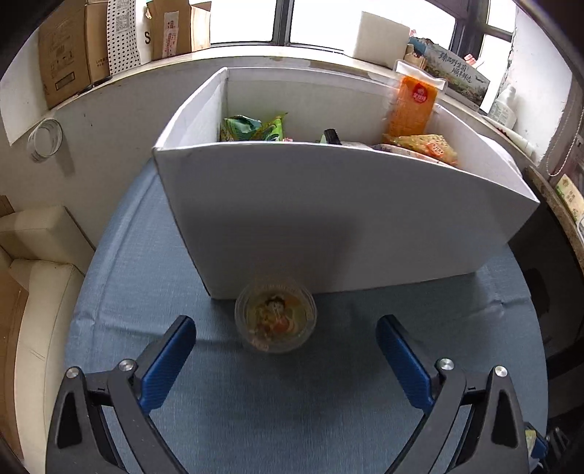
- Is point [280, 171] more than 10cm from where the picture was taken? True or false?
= false
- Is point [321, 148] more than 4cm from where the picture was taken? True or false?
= true
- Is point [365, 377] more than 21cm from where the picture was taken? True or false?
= false
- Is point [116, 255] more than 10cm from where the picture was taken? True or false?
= true
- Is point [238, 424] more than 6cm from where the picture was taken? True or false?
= true
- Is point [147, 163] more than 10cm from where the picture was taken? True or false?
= true
